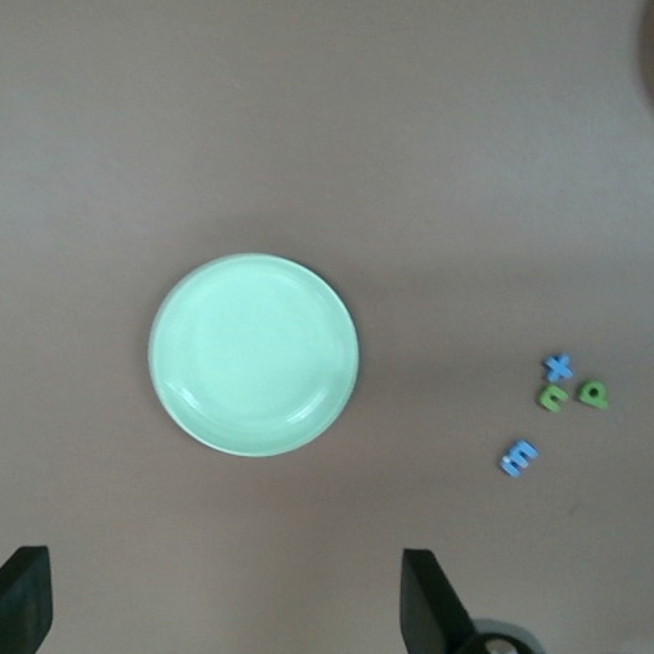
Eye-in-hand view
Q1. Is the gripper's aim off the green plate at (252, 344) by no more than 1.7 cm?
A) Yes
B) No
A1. B) No

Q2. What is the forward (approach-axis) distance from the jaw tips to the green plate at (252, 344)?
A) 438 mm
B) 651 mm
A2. A) 438 mm

